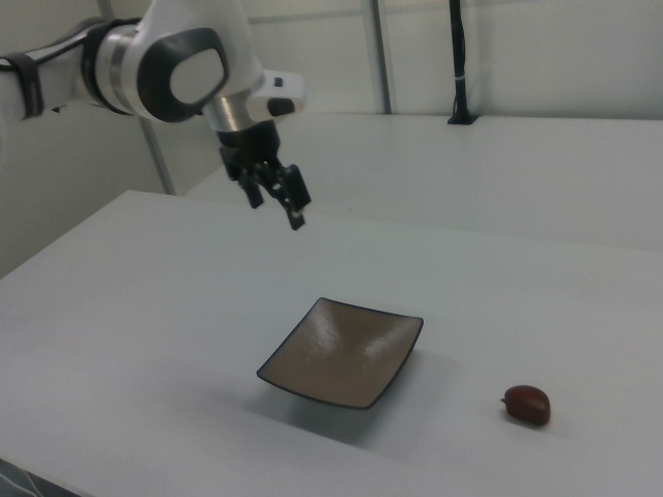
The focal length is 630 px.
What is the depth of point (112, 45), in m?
0.66
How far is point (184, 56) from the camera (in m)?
0.64
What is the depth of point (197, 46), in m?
0.65
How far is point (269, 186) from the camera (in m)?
0.83
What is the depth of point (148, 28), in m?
0.65
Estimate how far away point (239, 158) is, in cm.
79.7
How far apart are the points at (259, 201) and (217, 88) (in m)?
0.26
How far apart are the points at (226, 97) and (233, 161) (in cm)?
9.8
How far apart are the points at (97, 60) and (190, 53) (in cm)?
10.6
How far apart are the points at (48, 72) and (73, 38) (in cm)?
6.0
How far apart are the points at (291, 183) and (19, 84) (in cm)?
32.4
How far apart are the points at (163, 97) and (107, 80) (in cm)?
7.1
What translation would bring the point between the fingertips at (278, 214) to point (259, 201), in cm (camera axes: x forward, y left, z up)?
2.5, 3.0, 2.1
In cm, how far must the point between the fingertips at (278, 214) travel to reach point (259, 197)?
4.6
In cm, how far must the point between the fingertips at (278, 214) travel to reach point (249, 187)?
5.7
